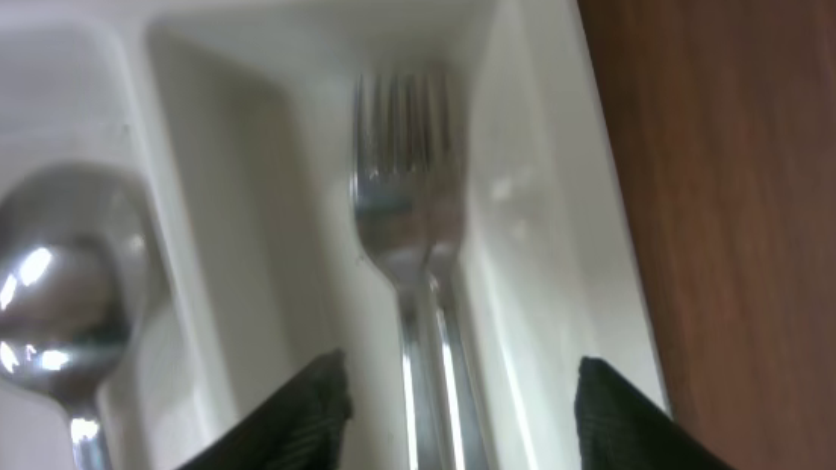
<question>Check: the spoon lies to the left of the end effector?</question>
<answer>yes</answer>
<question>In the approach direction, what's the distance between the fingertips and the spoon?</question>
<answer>5.3 cm</answer>
